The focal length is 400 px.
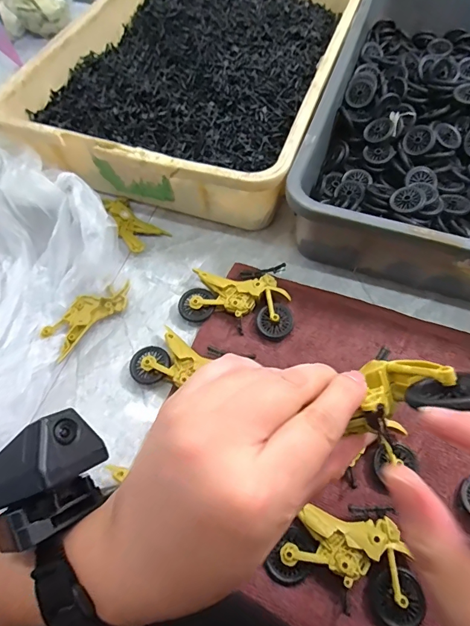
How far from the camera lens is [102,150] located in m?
0.422

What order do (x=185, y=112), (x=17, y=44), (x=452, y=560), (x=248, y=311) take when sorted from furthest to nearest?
(x=17, y=44) → (x=185, y=112) → (x=248, y=311) → (x=452, y=560)

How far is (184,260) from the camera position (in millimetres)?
465

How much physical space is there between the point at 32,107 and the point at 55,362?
0.331 meters

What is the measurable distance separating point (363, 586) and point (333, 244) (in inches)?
11.80

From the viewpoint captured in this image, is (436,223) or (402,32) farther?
(402,32)

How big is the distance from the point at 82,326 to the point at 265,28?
1.652 feet

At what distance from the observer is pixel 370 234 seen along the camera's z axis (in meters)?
0.376

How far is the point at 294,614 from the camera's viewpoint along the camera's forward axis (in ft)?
0.970

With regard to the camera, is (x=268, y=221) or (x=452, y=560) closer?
(x=452, y=560)

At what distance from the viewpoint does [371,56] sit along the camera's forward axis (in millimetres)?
566

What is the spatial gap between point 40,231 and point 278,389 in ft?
1.319

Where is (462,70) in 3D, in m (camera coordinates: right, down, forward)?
(0.351, -0.376, 0.587)

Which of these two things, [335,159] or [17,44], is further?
[17,44]

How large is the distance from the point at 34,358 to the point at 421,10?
0.748 meters

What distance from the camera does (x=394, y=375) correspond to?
7.97 inches

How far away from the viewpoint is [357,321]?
1.353ft

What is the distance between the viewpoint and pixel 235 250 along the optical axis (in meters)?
0.468

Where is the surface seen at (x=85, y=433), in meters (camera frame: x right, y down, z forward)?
(-0.068, 0.055, 0.188)

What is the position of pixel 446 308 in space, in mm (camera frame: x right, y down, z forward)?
(226, -5, 413)

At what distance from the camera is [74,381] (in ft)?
1.315

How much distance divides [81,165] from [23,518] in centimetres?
42.5

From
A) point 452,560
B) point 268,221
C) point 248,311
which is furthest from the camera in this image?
point 268,221
